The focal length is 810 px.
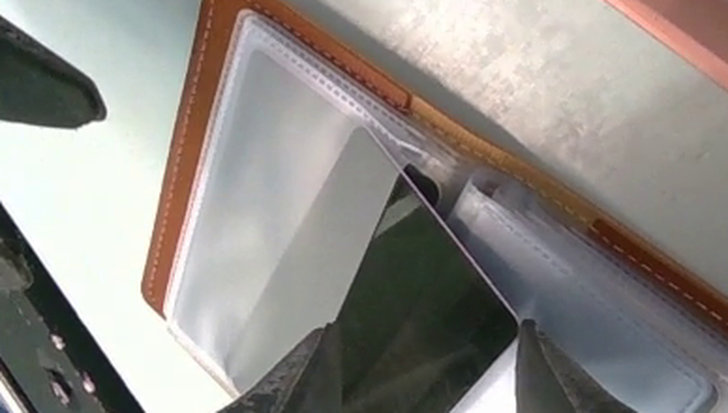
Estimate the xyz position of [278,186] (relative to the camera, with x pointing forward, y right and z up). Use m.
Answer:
(0.185, -0.019, 0.004)

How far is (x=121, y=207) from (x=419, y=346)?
113 millimetres

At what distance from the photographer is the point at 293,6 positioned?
18.0 cm

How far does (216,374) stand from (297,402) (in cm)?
12.2

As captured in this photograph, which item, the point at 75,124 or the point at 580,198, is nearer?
the point at 580,198

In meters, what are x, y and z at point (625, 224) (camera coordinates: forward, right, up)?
(0.148, 0.049, -0.003)

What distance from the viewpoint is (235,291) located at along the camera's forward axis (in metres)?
0.204

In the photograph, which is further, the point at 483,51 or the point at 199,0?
the point at 199,0

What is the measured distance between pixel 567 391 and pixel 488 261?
0.046 m

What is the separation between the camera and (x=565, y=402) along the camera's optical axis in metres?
0.102

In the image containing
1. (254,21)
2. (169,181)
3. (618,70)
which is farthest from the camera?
(169,181)

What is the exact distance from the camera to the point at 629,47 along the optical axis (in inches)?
5.49

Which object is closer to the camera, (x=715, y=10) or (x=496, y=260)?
(x=715, y=10)

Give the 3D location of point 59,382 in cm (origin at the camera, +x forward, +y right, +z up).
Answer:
(28.5, -10.4, -6.1)

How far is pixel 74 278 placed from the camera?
0.860ft

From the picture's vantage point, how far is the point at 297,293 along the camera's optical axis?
19.0 cm

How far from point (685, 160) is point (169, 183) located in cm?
13.2

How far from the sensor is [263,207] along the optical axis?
0.623 ft

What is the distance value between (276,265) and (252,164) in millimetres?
24

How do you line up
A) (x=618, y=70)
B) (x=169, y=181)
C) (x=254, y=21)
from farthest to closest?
(x=169, y=181), (x=254, y=21), (x=618, y=70)

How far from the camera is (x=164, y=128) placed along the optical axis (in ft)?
0.712

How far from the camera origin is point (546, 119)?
0.152 m

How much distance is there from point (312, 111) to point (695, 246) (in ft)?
0.269
